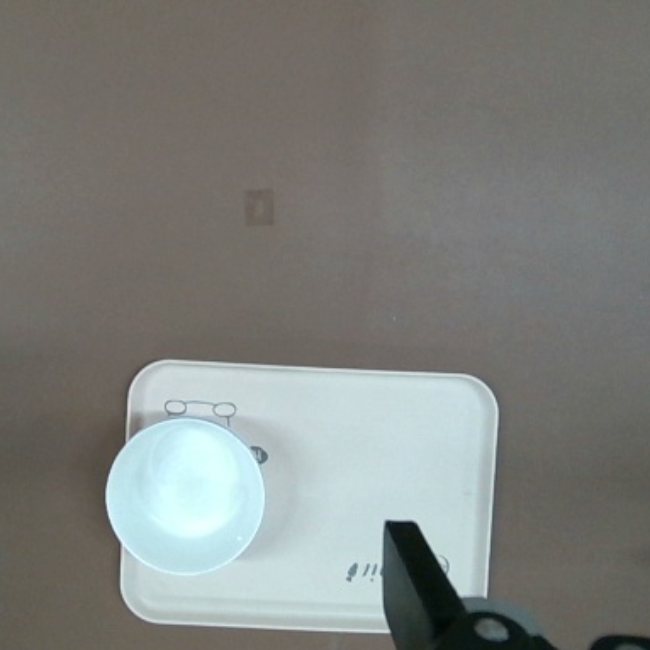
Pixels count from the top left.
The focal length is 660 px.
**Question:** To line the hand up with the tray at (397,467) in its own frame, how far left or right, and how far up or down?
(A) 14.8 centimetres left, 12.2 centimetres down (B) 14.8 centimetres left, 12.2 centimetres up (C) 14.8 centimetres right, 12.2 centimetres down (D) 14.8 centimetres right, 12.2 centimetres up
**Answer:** (C) 14.8 centimetres right, 12.2 centimetres down

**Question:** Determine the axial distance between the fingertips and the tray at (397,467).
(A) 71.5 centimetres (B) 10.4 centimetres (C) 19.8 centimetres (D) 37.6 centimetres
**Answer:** (D) 37.6 centimetres

